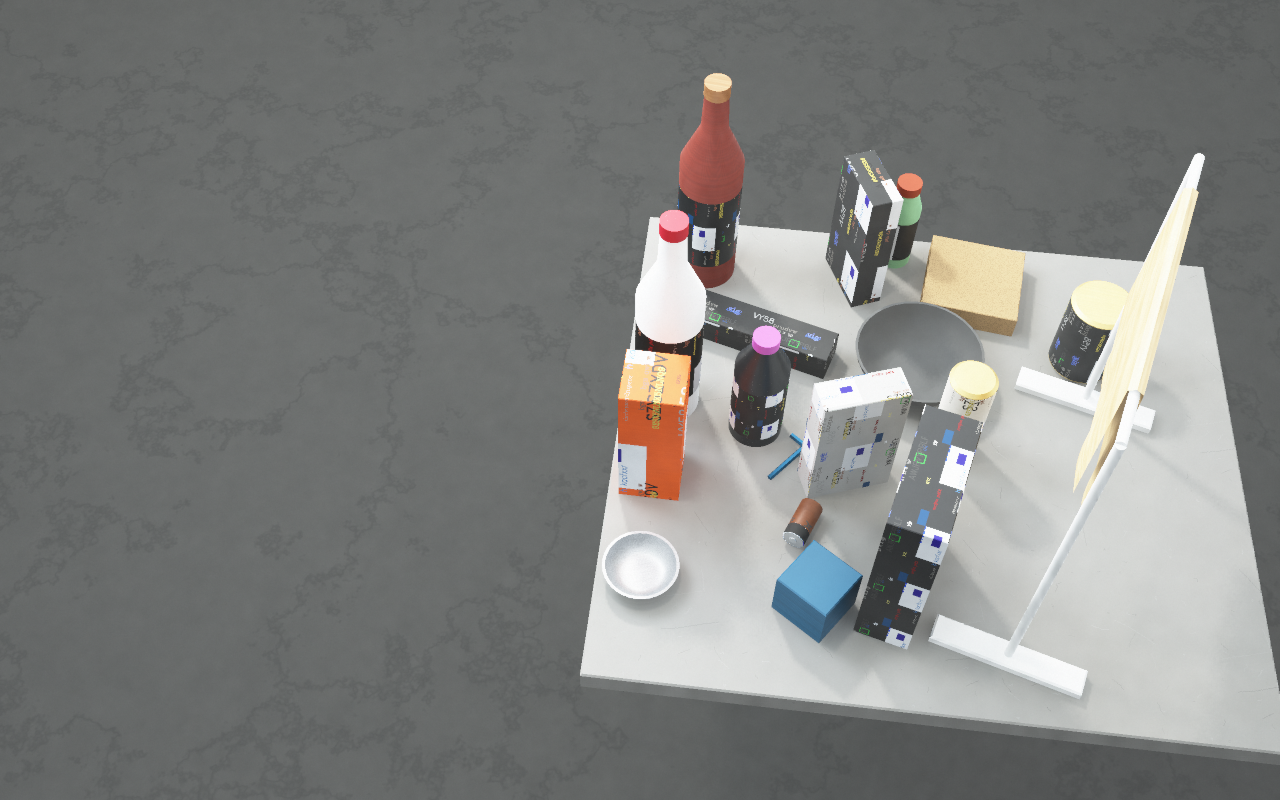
<question>what's the real distance the bottle at (759, 389) to the box at (652, 423)</question>
<answer>0.14 m</answer>
<question>What does the bottle at (759, 389) measure across?</question>
<answer>0.06 m</answer>
<question>What's the actual width across the box at (652, 423)?</question>
<answer>0.07 m</answer>
